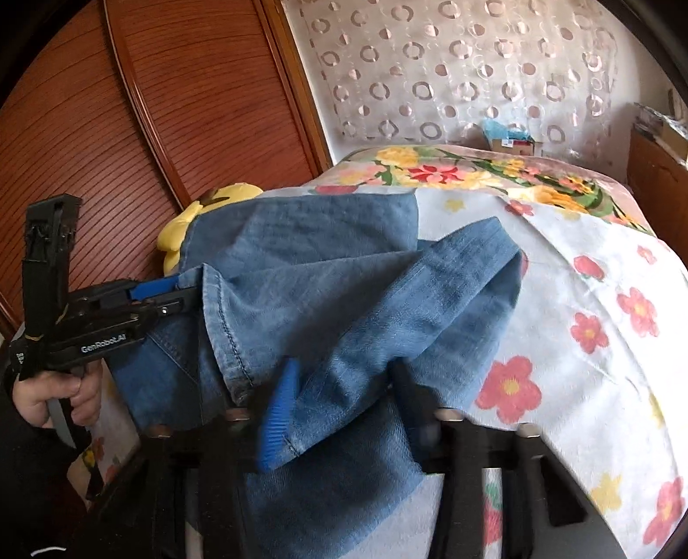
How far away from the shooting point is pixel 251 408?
0.270 ft

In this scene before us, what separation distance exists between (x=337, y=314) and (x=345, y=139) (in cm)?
233.9

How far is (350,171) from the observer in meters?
1.292

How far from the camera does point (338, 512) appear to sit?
0.085 m

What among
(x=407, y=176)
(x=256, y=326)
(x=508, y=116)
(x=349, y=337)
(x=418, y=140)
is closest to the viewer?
(x=349, y=337)

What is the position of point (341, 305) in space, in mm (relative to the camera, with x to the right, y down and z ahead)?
(-1, 15, 157)

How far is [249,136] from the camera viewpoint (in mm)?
878

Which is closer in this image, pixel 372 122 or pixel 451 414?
pixel 451 414

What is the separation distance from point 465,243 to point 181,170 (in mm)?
821

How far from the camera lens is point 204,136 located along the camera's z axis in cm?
71.7

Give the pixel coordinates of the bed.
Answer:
(586, 312)

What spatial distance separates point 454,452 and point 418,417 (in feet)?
0.064

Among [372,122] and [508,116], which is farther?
[372,122]

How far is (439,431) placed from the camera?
7.1 centimetres

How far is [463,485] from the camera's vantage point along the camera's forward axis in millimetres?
45

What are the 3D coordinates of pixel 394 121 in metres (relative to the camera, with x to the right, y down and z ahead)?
(0.389, -1.217, 1.851)

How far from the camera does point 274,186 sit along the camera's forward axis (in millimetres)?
1032

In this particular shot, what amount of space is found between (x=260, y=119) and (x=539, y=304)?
1.086 metres
